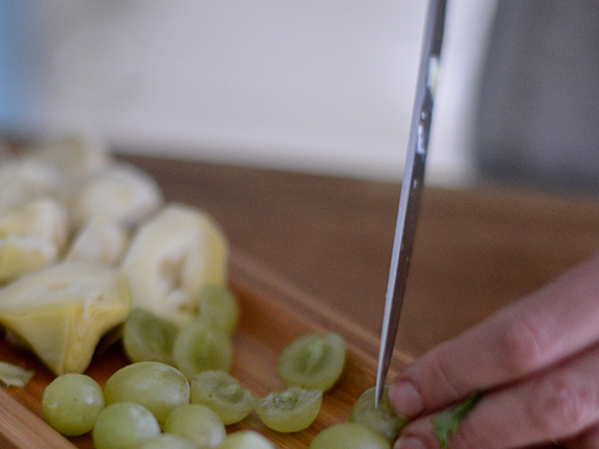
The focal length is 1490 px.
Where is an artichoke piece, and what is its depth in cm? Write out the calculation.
Location: (64, 311)
Endpoints: (0, 322), (130, 298)
Apparent size = √((130 - 0)² + (322 - 298)²) = 132 px
Physical size ≈ 3.9 cm
Distance from the camera = focal length × physical size / apparent size = 1490 × 3.9 / 132 = 44.0 cm
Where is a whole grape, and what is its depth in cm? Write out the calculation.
Location: (72, 403)
Endpoints: (57, 430), (88, 377)
Apparent size = √((88 - 57)² + (430 - 377)²) = 61 px
Physical size ≈ 1.7 cm
Distance from the camera = focal length × physical size / apparent size = 1490 × 1.7 / 61 = 41.5 cm
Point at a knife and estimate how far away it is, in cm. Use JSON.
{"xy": [417, 138], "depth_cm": 38.8}
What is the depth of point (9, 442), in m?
0.385
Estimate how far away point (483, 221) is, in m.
0.602
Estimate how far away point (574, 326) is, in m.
0.363
